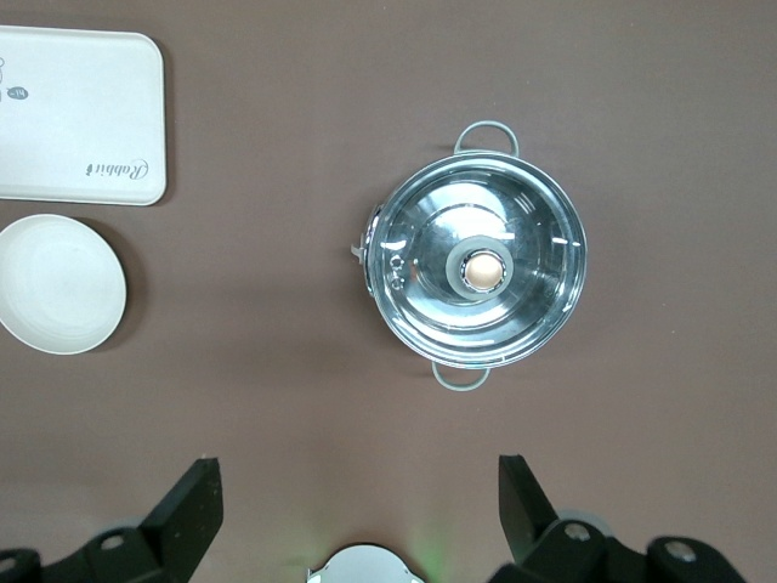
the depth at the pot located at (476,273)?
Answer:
Estimated at 47.2 centimetres.
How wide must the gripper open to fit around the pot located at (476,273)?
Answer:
My estimate is 24.1 centimetres.
